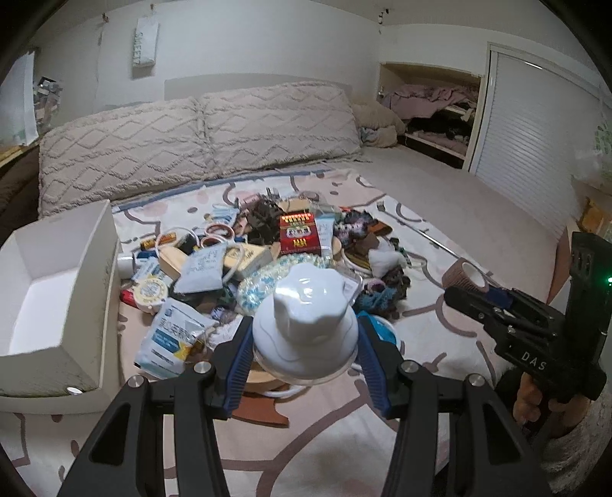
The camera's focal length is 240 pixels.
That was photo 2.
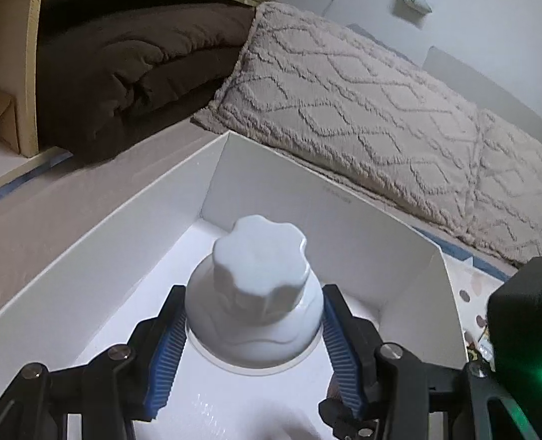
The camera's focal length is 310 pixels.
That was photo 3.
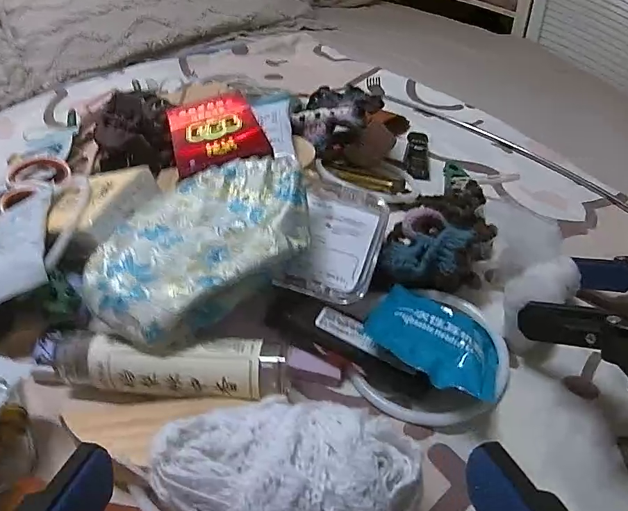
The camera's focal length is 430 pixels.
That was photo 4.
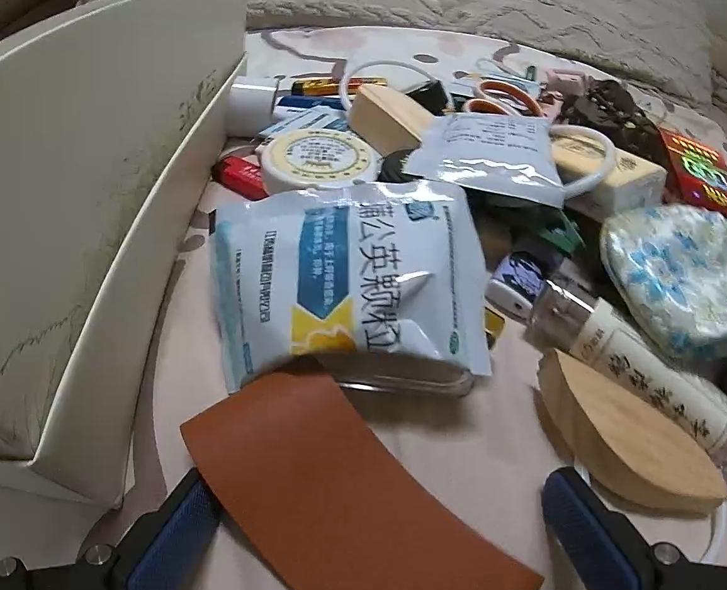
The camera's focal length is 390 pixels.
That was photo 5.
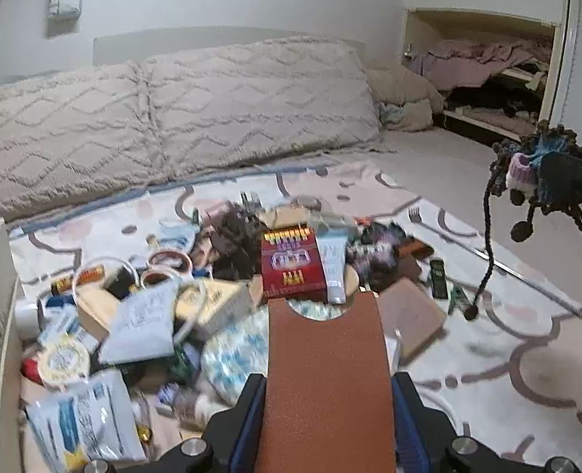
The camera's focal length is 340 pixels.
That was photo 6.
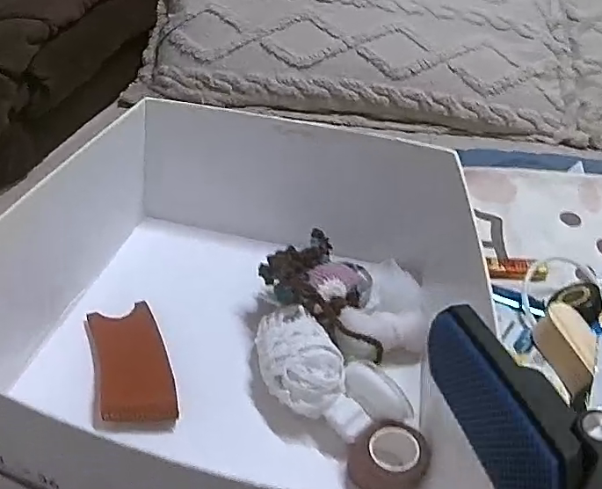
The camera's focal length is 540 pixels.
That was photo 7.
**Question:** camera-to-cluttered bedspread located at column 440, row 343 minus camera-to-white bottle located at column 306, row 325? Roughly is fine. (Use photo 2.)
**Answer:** The cluttered bedspread located at column 440, row 343 is 0.17 m farther back.

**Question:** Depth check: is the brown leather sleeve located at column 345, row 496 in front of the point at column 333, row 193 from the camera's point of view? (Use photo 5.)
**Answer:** yes

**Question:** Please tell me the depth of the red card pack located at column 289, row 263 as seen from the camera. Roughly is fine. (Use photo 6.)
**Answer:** Around 0.31 m.

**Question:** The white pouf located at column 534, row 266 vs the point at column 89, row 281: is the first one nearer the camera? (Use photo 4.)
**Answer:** no

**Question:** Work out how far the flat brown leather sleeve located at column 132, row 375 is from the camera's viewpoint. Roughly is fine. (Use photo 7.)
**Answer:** Maybe 0.31 m.

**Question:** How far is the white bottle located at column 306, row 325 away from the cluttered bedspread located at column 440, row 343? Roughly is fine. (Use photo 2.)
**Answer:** Roughly 0.26 m.

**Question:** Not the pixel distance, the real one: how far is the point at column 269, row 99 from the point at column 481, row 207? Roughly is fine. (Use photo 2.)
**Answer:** Straight line: 0.90 m.

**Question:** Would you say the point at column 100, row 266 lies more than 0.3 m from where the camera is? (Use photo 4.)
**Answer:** no

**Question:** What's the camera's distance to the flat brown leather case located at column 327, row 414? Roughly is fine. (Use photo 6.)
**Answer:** 0.10 m from the camera.

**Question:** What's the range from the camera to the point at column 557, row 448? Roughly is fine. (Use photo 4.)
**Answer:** 0.16 m.

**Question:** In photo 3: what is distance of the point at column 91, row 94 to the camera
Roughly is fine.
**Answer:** The depth is 0.31 m.

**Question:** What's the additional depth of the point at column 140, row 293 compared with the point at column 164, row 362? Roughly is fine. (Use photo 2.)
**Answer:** The point at column 140, row 293 is 0.06 m farther back.

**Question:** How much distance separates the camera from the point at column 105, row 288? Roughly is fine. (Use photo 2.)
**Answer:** It's 0.23 m away.

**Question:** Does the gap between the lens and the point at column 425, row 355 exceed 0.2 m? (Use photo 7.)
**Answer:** yes

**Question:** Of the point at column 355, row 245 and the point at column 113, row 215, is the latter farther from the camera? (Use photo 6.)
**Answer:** yes

